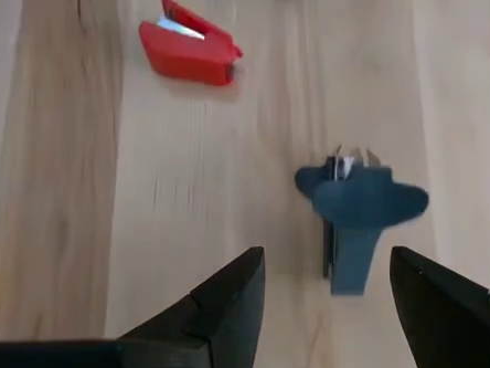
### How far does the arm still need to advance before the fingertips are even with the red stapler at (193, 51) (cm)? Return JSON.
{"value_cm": 5.9}

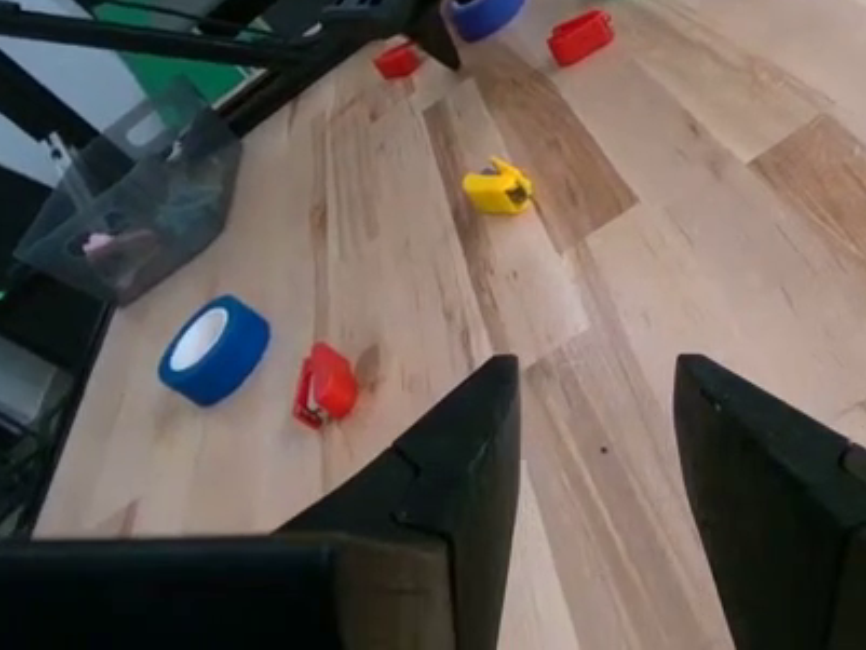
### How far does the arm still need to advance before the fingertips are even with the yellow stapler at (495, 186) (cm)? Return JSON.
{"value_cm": 24.7}

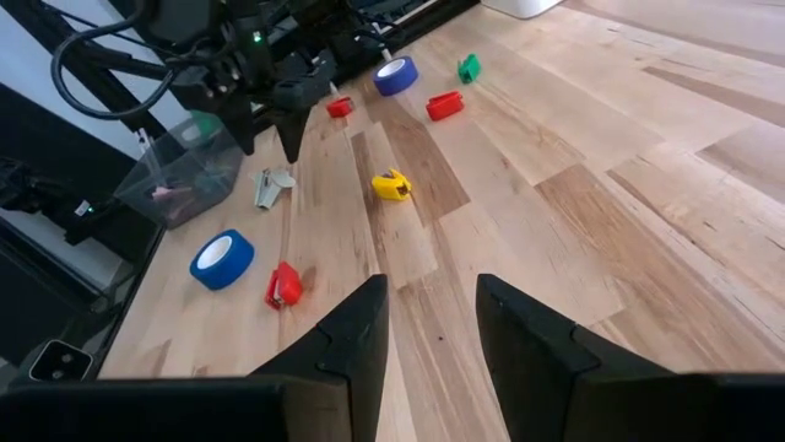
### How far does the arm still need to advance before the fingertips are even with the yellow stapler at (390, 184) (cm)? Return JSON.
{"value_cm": 25.0}

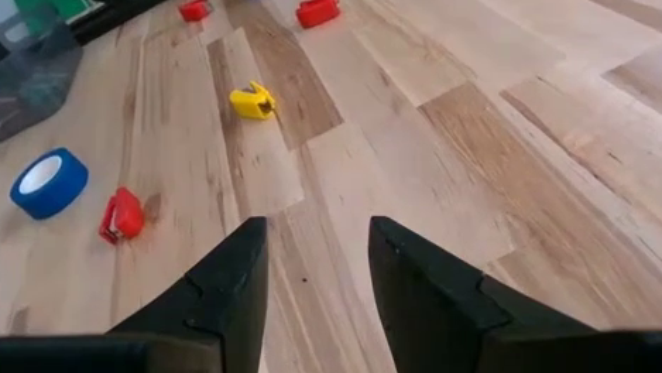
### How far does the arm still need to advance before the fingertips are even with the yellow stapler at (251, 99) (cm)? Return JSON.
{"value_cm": 24.8}

